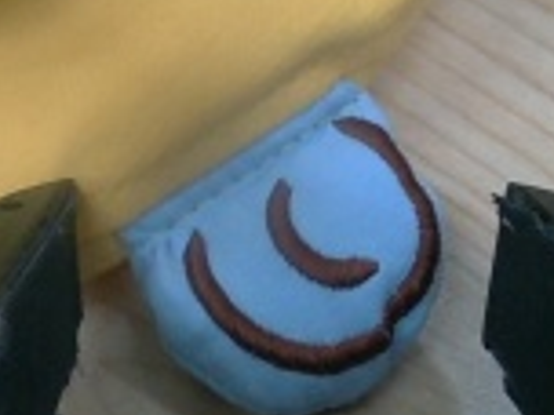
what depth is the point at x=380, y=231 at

Around 4 inches.

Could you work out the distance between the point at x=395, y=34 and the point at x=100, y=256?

2 inches

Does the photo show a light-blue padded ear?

yes

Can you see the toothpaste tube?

no

